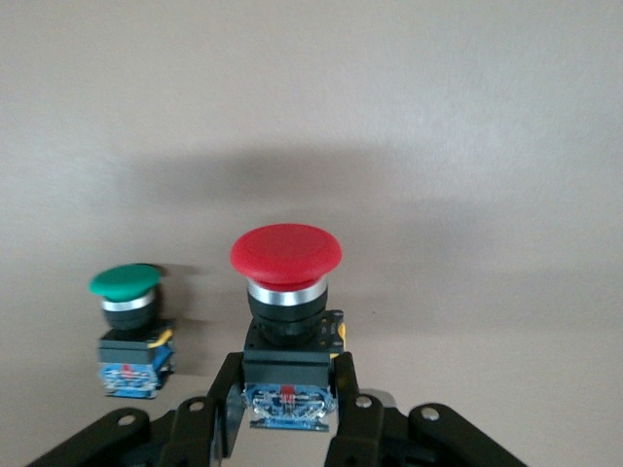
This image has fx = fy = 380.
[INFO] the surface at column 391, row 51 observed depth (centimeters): 19.9
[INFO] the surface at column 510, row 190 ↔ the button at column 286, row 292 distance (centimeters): 14.8
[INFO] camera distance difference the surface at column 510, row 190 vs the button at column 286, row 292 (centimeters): 7.5
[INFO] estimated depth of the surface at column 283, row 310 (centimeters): 13.6
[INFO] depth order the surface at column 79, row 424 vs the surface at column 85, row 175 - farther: surface at column 79, row 424
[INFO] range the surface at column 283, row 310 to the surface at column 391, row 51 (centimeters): 14.9
